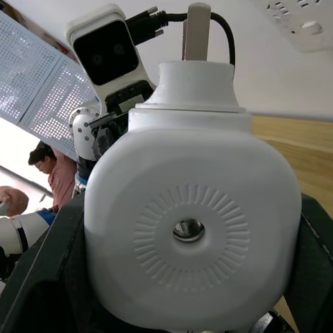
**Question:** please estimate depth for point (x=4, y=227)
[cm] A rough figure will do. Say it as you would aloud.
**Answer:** thirty-two centimetres

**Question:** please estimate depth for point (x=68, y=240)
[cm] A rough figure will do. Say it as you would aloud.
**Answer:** seven centimetres

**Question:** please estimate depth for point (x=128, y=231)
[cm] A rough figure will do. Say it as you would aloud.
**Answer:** seven centimetres

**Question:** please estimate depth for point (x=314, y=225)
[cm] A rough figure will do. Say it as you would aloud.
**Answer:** seven centimetres

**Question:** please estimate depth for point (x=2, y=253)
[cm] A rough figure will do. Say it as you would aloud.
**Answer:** thirty centimetres

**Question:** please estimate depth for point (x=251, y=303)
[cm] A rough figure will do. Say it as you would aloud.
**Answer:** seven centimetres

